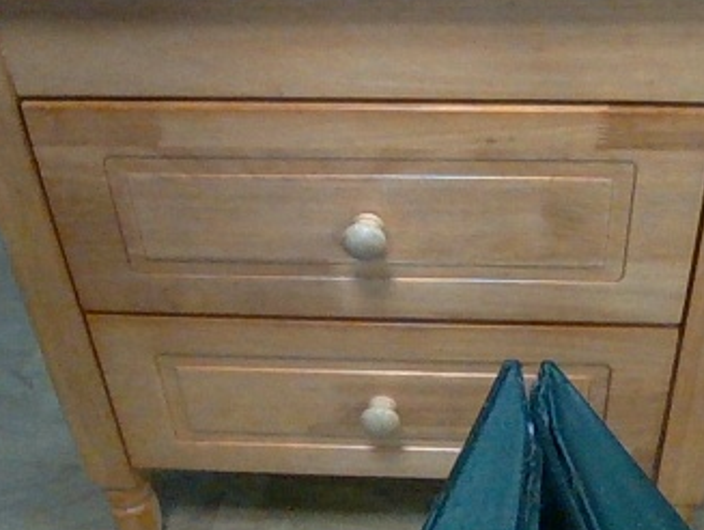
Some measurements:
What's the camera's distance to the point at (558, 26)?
roughly 16.1 in

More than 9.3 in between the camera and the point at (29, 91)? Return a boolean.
true

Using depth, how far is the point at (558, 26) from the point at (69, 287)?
roughly 13.2 in

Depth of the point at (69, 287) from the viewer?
roughly 21.6 in

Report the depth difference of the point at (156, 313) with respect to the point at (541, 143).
roughly 4.4 in

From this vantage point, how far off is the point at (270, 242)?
roughly 20.1 in

